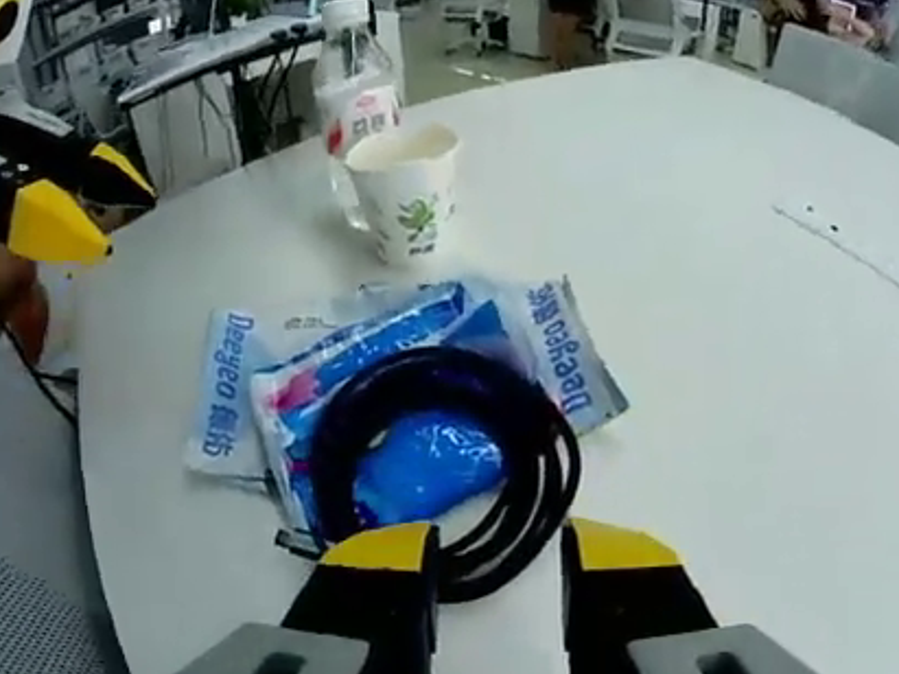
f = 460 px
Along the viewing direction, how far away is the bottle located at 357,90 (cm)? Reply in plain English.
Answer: From the viewpoint of this photo, the bottle located at 357,90 is 26.9 cm away.
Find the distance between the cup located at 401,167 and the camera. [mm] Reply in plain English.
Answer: Along the camera's viewing axis, the cup located at 401,167 is 246 mm out.
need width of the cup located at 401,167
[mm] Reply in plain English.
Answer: The real width of the cup located at 401,167 is roughly 58 mm.
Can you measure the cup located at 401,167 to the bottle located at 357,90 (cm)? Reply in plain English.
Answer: The direct distance between the cup located at 401,167 and the bottle located at 357,90 works out to 7.8 cm.
